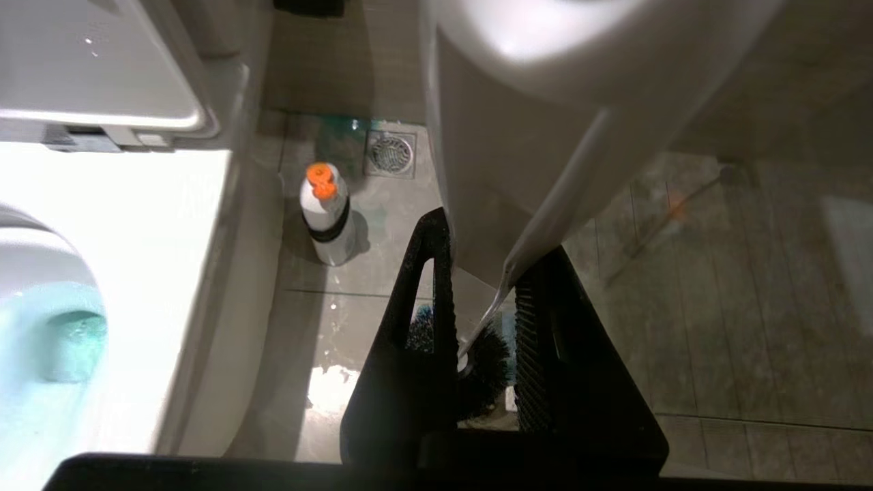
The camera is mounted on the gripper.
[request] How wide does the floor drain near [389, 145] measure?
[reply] 94mm.
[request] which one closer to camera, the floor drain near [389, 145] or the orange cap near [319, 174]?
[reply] The orange cap.
